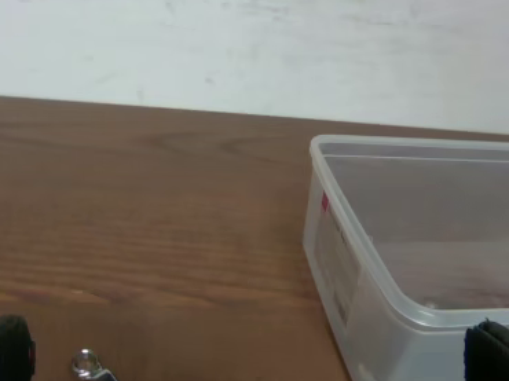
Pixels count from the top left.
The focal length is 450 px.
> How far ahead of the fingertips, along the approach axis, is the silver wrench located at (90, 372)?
About 11.5 centimeters along the axis.
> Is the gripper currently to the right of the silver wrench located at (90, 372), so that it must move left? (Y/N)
Y
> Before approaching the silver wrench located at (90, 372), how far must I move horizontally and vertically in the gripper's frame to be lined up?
Shift 9.4 centimeters to the left and 14.1 centimeters down.
